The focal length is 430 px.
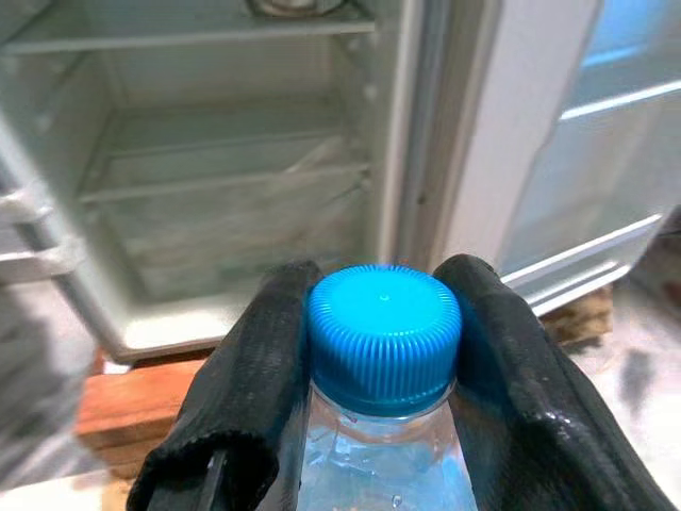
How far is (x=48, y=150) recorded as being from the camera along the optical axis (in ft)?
1.55

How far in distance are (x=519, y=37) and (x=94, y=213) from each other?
517mm

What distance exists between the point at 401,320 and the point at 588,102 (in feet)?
1.39

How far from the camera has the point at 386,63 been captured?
1.501 ft

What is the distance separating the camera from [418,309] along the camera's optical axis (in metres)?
0.08

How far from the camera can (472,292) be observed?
0.08 m

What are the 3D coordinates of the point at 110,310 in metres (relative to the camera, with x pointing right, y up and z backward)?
(-0.319, -0.084, -0.595)

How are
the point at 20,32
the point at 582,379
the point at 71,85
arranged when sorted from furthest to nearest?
the point at 71,85 → the point at 20,32 → the point at 582,379

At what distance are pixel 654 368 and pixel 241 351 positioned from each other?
1.06m

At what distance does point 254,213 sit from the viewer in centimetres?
61.2

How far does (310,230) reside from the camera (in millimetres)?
654

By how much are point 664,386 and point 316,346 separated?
1028 mm

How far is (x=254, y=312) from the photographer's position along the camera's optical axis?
7.1 centimetres

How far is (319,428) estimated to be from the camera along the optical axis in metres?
0.08

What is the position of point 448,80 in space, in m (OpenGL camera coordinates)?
(0.097, 0.152, -0.387)

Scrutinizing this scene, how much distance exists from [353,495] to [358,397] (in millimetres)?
33

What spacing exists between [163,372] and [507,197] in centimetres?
55.4

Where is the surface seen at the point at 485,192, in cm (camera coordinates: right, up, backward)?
(14.4, 5.7, -43.0)

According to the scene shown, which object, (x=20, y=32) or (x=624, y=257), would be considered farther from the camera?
(x=624, y=257)

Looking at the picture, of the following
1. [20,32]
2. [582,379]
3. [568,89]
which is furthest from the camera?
[20,32]

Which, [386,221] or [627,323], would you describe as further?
[627,323]

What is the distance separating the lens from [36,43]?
42.6cm
